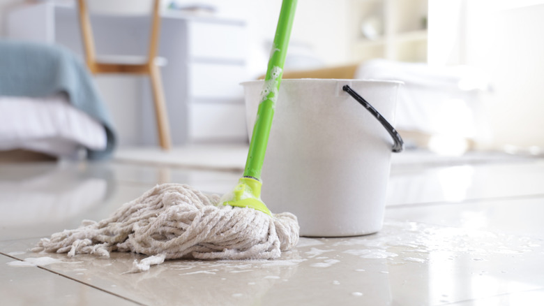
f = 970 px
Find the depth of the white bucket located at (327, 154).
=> 1.78 m.
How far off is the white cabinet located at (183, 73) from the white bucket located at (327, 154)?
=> 3.06 m.
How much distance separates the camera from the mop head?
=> 1.65 m.
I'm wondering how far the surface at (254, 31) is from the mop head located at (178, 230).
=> 4.00 m.
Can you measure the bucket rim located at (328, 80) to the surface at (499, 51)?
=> 3.39 m.
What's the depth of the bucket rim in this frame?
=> 1.77 m.
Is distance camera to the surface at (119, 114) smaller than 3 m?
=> No.
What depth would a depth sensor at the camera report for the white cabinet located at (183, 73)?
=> 4.77 m.
